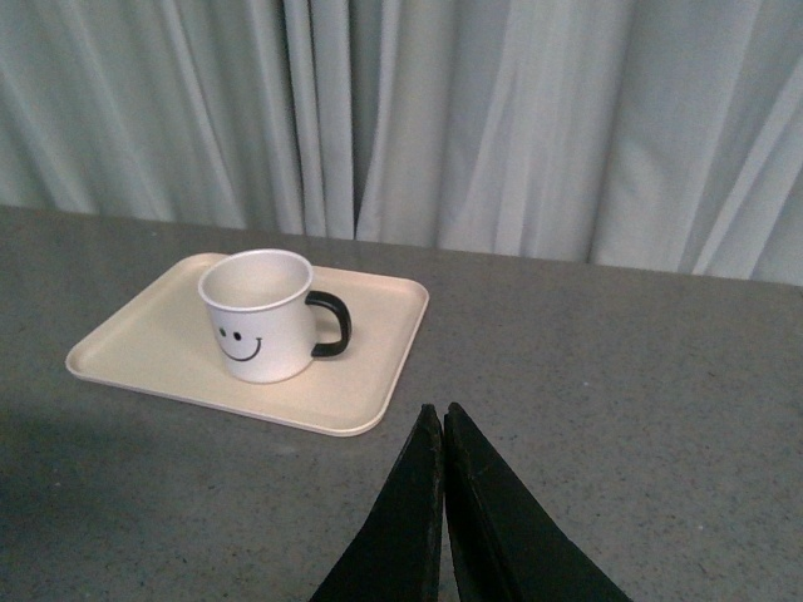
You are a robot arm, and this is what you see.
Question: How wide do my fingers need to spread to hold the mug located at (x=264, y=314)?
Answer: 9.3 centimetres

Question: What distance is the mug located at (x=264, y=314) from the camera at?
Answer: 37.8 centimetres

